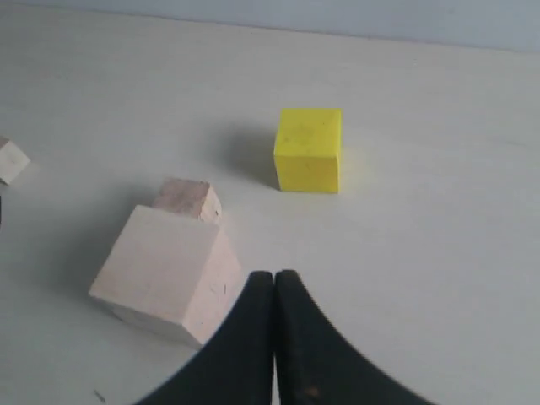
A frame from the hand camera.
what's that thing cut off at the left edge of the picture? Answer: a small pale block
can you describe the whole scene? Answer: it's a pale, mostly empty tabletop with a yellow cube and some pale or brownish wood-looking blocks on it. the biggest block is left of the middle with a smaller one right behind it, and another is partly out of view on the left. a black gripper comes in from the bottom edge.
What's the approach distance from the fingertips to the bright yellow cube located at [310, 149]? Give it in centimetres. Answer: 27.3
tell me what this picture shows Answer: a few blocks sitting on a pale surface, with a dark gripper poking in from the bottom.
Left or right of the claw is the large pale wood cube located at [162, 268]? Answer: left
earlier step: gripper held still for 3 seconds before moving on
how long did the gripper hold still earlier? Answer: it held still for 3 seconds.
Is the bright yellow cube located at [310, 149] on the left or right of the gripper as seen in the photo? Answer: right
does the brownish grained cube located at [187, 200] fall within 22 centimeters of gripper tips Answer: nope
